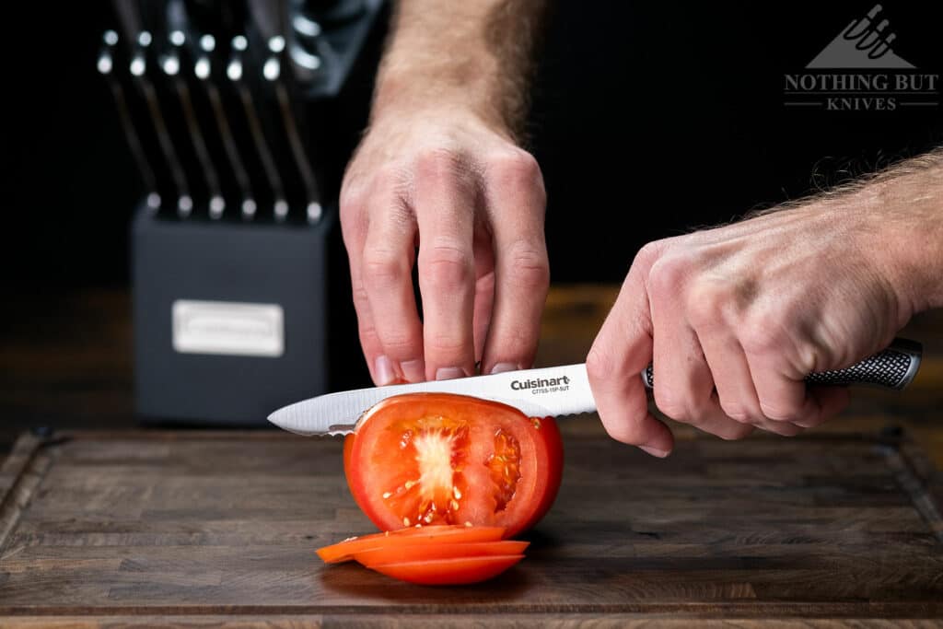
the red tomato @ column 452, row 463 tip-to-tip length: 88 mm
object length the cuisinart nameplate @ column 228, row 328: 57 mm
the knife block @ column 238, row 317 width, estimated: 111 mm
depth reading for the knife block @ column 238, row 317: 955 mm
